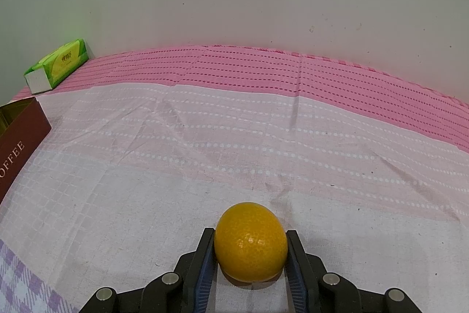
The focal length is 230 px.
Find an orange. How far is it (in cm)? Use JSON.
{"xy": [250, 235], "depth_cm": 9.7}
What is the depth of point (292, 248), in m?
0.101
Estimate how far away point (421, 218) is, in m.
0.134
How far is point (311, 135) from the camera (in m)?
0.187
